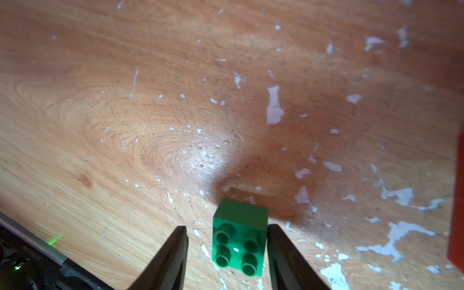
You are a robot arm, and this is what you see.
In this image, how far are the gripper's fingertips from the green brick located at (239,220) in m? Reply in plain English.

It's 0.010 m.

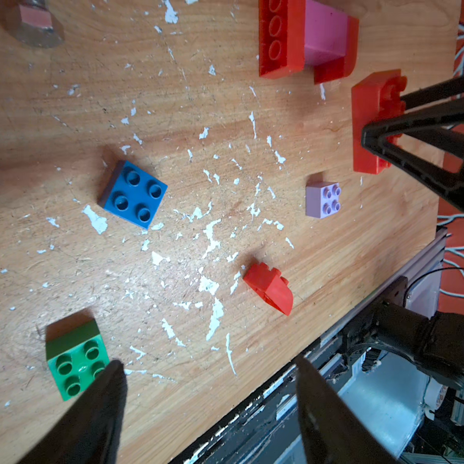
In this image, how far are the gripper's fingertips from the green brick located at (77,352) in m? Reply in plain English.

It's 0.107 m.

